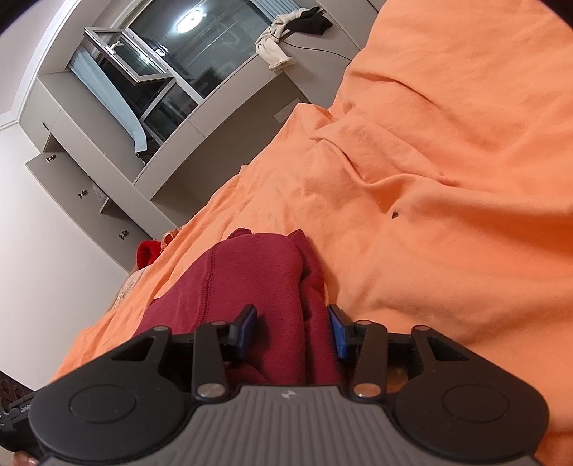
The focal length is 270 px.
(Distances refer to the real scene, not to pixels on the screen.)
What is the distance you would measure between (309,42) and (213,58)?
1.183 m

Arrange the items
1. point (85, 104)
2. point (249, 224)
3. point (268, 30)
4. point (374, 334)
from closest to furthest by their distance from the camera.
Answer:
point (374, 334), point (249, 224), point (268, 30), point (85, 104)

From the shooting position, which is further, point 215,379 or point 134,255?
point 134,255

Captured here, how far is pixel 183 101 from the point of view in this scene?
205.7 cm

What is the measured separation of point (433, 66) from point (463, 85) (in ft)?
0.140

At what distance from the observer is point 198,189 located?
7.589 ft

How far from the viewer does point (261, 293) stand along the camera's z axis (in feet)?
0.466

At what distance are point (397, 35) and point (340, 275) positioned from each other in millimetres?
292

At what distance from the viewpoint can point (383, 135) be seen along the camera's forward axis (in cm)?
19.6

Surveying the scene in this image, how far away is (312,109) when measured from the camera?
0.385 meters

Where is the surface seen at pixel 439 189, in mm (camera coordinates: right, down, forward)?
(84, -34, 132)

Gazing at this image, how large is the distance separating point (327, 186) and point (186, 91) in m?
2.386

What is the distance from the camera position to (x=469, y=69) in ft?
0.505

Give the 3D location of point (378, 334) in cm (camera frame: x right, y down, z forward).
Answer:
(3.0, 2.9, 8.5)

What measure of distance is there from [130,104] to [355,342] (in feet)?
9.004

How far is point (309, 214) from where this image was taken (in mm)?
234

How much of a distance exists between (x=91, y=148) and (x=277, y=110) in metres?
1.541

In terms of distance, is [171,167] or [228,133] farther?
[228,133]

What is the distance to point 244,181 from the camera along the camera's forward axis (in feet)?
1.760

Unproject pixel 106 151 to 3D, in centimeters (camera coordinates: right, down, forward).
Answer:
(-145.8, -78.8, 164.9)

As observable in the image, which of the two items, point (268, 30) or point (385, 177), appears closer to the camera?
point (385, 177)

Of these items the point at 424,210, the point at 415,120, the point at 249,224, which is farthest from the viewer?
the point at 249,224

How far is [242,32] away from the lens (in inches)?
70.58
